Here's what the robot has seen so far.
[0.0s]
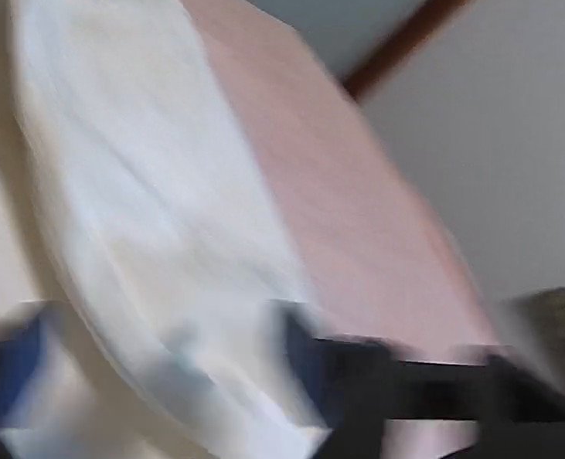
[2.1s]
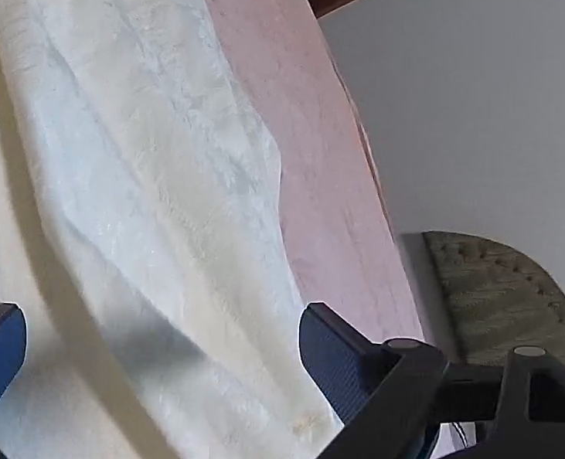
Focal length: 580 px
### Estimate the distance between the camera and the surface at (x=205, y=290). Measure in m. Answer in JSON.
{"value_m": 0.242}

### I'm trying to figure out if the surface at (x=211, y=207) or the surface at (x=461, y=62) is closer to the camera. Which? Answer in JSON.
{"value": "surface at (x=211, y=207)"}

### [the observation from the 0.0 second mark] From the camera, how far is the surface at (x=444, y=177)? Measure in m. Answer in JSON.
{"value_m": 1.545}

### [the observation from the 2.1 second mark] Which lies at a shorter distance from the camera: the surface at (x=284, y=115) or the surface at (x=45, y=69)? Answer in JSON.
{"value": "surface at (x=45, y=69)"}

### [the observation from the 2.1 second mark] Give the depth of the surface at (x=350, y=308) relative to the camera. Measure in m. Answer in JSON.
{"value_m": 0.466}

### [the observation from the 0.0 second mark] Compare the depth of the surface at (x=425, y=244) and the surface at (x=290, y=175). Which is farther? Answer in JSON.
{"value": "surface at (x=425, y=244)"}

